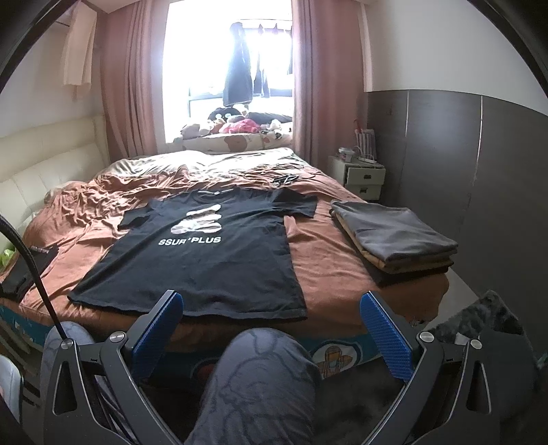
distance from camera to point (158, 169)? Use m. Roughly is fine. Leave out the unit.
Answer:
1.1
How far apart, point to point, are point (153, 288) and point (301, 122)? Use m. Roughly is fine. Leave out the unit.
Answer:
1.8
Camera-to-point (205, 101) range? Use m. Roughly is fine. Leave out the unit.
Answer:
2.3
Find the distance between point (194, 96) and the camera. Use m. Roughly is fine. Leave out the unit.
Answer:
2.3
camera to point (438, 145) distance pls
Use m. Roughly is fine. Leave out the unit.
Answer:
1.1
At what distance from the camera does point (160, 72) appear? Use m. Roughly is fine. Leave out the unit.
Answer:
1.4
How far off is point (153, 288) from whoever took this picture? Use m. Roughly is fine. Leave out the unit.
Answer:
0.4
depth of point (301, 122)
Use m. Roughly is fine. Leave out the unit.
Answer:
1.7
